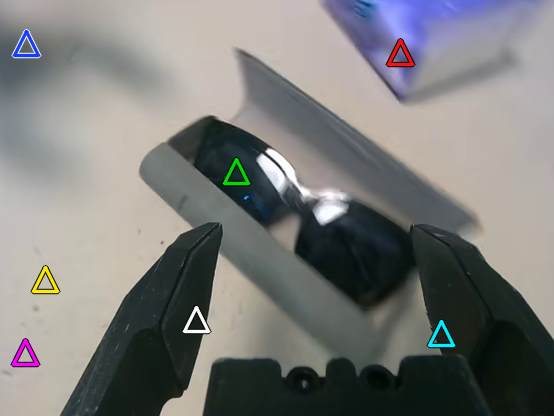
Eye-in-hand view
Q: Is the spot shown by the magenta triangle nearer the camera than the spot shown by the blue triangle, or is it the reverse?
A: The spot shown by the magenta triangle.
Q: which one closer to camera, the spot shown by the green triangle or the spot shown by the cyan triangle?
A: The spot shown by the cyan triangle.
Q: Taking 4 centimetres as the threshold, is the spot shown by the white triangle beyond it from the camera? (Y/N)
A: Y.
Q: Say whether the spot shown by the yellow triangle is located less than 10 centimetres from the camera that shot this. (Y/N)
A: N.
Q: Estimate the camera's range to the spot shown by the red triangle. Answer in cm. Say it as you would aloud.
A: Twenty-three centimetres.
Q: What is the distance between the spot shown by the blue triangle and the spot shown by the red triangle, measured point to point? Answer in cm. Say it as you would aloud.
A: Twenty-five centimetres.
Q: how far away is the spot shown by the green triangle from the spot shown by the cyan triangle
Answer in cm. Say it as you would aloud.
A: Thirteen centimetres.
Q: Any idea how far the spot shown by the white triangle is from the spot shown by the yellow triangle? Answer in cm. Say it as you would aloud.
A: Twelve centimetres.
